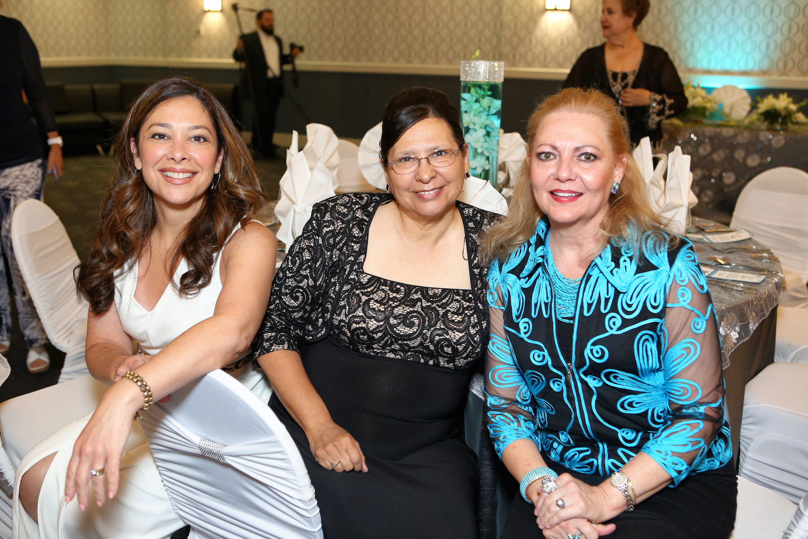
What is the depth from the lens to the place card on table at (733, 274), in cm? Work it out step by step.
Edge pixels: (702, 269), (763, 279)
Real span parallel to the image plane ~ 21.6 cm
Span in pixels = sqrt((763 - 702)**2 + (279 - 269)**2) = 62 px
Focal length ~ 600 px
Distance = focal length * real span / span in pixels = 600 * 21.6 / 62 = 209.0 cm
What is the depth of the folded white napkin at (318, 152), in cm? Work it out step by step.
Edge pixels: (310, 123), (336, 189)
Real span parallel to the image plane ~ 31.6 cm
Span in pixels = sqrt((336 - 310)**2 + (189 - 123)**2) = 71 px
Distance = focal length * real span / span in pixels = 600 * 31.6 / 71 = 267.0 cm
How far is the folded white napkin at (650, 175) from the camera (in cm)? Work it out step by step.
Edge pixels: (640, 139), (664, 203)
Real span parallel to the image plane ~ 27.7 cm
Span in pixels = sqrt((664 - 640)**2 + (203 - 139)**2) = 68 px
Distance = focal length * real span / span in pixels = 600 * 27.7 / 68 = 244.4 cm
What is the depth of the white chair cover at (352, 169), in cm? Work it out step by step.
Edge pixels: (344, 139), (344, 193)
Real span parallel to the image plane ~ 31.8 cm
Span in pixels = 193 - 139 = 54 px
Distance = focal length * real span / span in pixels = 600 * 31.8 / 54 = 353.3 cm
